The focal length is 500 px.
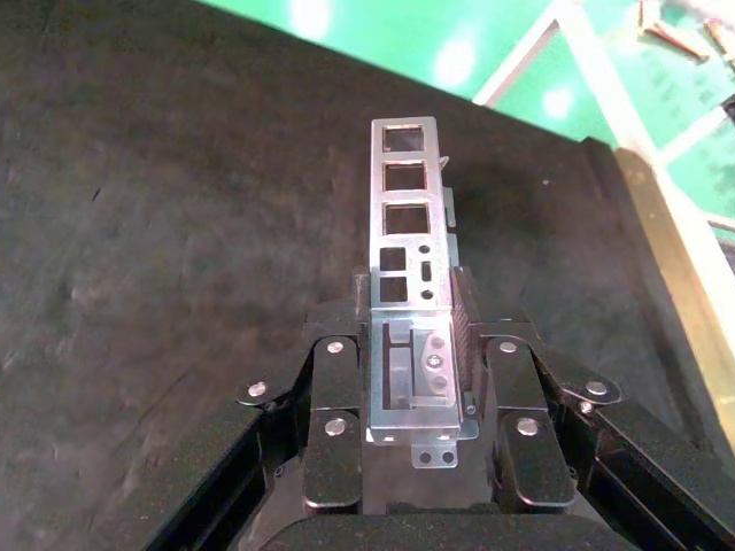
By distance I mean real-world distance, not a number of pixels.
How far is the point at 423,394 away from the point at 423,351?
0.01m

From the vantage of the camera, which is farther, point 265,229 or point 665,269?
point 665,269

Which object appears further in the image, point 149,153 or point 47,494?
point 149,153

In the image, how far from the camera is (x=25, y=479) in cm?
14.2

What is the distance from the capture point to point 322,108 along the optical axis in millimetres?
246

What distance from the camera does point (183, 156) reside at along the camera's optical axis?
203 millimetres

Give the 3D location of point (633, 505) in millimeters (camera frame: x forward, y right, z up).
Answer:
(92, 50, -44)

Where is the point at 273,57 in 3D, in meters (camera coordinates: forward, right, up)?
(0.246, -0.046, 0.106)

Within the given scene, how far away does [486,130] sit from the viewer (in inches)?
11.66

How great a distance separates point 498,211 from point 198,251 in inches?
6.30

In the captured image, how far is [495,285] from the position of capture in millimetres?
250

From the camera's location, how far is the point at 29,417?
0.15 m

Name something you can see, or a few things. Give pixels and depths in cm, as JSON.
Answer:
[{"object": "black container", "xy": [114, 241], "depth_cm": 17.8}]

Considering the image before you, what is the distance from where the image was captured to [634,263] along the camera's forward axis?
1.008 feet

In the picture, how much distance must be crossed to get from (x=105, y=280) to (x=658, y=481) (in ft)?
0.55

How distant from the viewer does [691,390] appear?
0.939ft

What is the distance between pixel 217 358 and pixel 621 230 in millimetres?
262

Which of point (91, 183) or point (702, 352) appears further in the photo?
point (702, 352)
